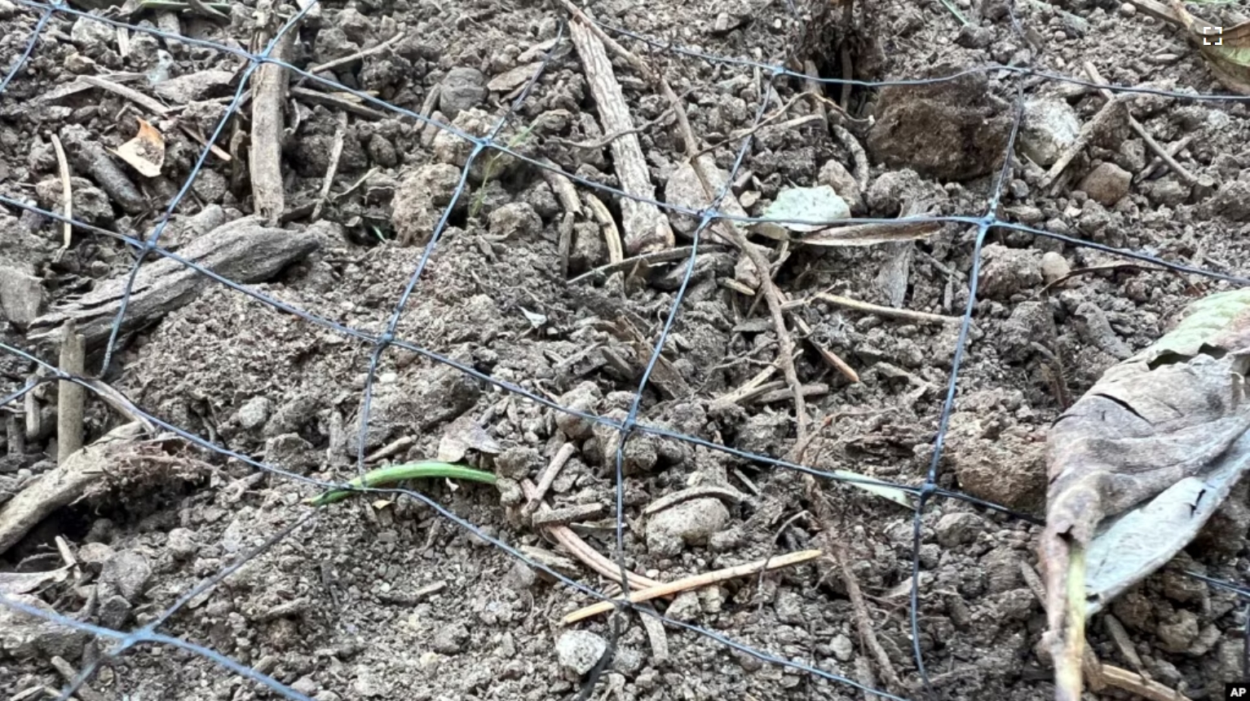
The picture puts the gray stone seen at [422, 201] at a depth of 14.1 centimetres.
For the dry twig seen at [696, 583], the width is 0.1 centimetres.
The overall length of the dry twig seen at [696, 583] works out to 2.2 centimetres.
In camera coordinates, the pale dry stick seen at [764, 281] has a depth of 13.5 centimetres.
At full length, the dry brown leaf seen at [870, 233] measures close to 1.5 centimetres.
